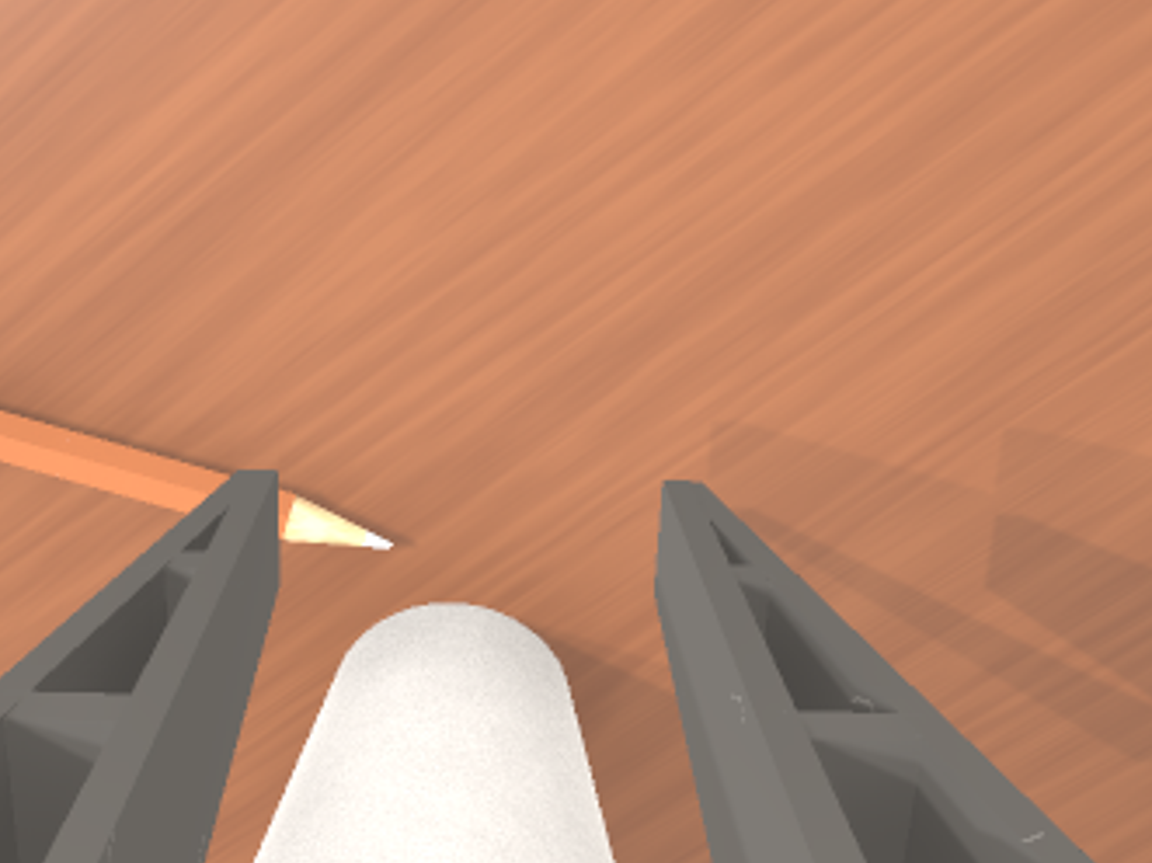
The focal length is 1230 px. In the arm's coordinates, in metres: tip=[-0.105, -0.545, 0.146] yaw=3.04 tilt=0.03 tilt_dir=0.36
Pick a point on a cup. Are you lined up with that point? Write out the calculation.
Cup: pixel (436, 822)
Going straight down, the gripper lands at: (484, 317)
Gap right in the image ~ -0.004 m
Gap up in the image ~ -0.052 m
Image right, in the arm's axes = (cos(yaw), sin(yaw)) = (cos(3.04), sin(3.04)) = (-0.995, 0.101)
Image up, in the arm's axes = (-sin(yaw), cos(yaw)) = (-0.101, -0.995)
Move = gap right * image right + gap up * image up = -0.004 * (-0.995, 0.101) + (-0.052) * (-0.101, -0.995) = (0.009, 0.051) m
New position = tip + move = (-0.105, -0.545) + (0.009, 0.051) = (-0.096, -0.494) m
Distance to move = sqrt(0.009**2 + 0.051**2) = 0.052 m
Lined up (within 0.02 m)? 0.052 >= 0.02, so no
